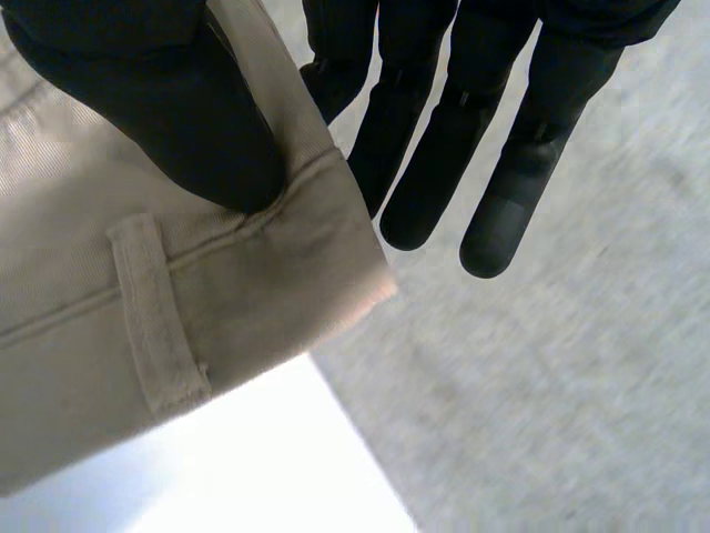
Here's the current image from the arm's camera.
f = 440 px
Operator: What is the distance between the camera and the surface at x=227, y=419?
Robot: The depth is 59.8 cm.
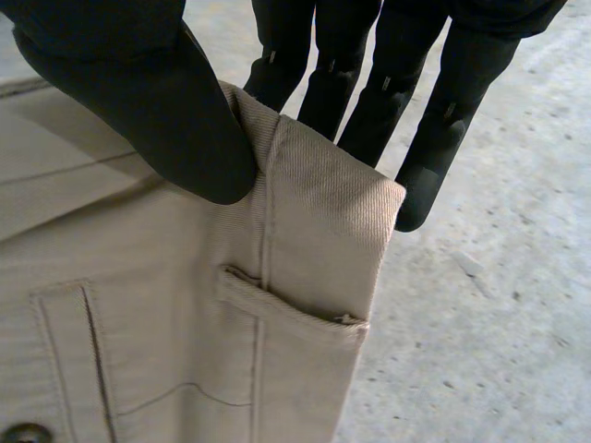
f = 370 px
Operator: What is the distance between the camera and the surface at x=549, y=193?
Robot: The depth is 52.1 cm.
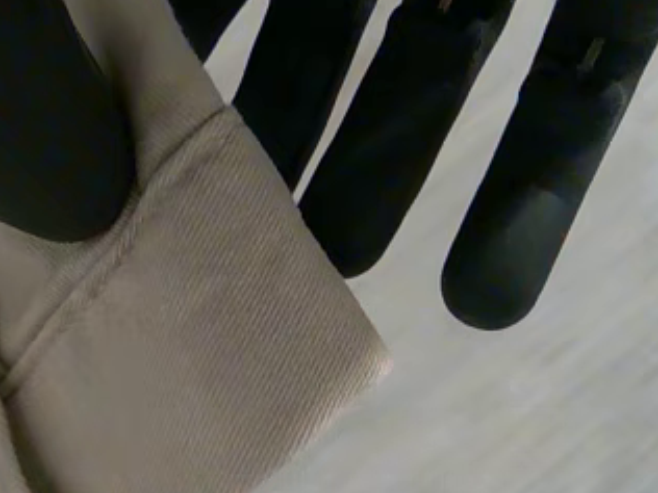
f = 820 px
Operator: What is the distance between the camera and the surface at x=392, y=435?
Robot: The depth is 47.6 cm.
